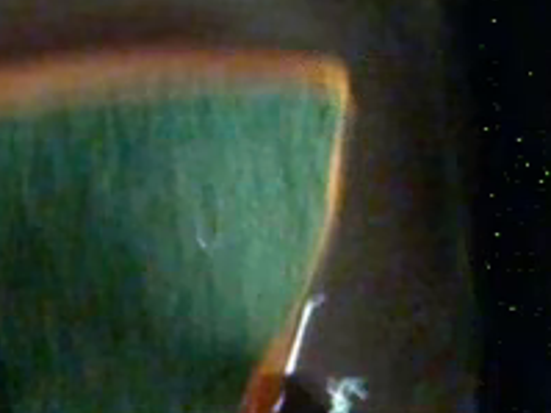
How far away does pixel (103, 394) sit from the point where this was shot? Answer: 0.106 m
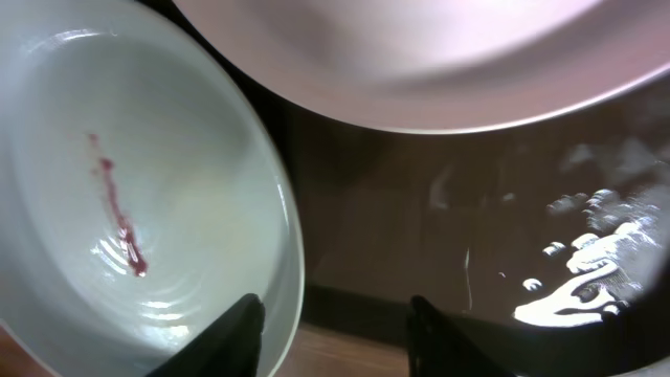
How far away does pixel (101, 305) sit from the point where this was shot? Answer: 0.185 m
